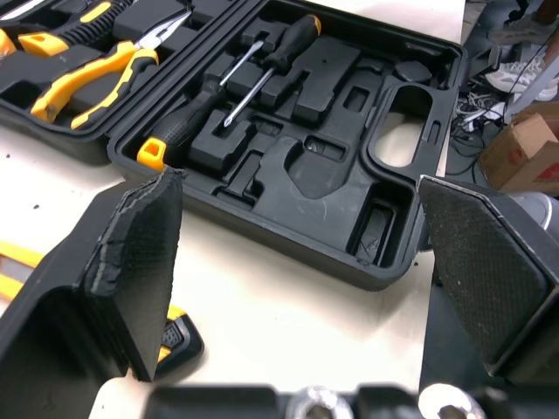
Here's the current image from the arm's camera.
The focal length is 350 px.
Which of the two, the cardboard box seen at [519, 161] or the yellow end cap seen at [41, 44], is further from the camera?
That's the cardboard box.

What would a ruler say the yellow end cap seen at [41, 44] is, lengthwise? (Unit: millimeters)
Probably 34 millimeters.

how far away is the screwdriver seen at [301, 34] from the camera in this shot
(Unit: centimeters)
29.3 centimeters.

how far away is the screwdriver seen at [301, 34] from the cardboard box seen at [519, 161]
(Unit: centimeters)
approx 101.2 centimeters

